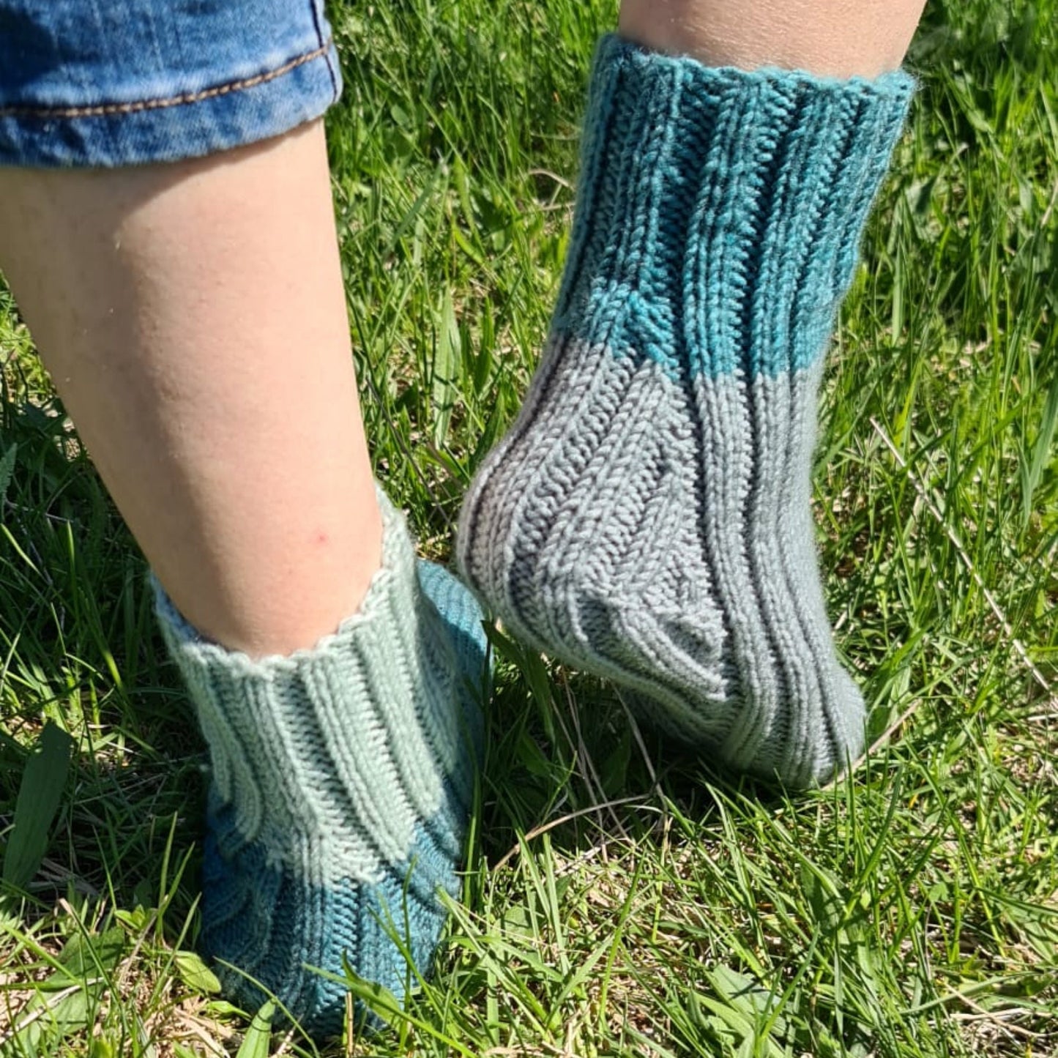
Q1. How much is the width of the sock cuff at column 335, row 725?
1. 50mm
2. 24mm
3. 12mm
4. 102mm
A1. 4.

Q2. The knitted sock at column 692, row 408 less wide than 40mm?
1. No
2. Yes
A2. 1.

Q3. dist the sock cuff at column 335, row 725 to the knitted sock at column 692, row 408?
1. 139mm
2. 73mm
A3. 1.

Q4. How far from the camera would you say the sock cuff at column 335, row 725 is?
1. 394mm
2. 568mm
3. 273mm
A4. 2.

